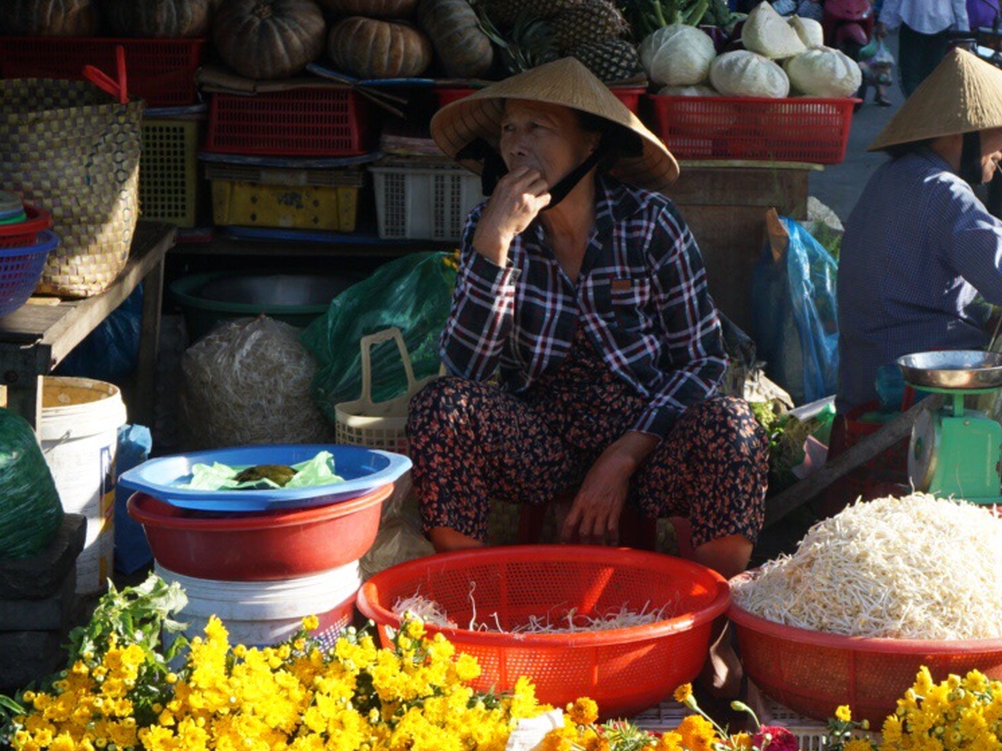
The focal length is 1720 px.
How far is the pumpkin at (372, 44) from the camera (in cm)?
570.7
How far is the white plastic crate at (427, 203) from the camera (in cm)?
581.2
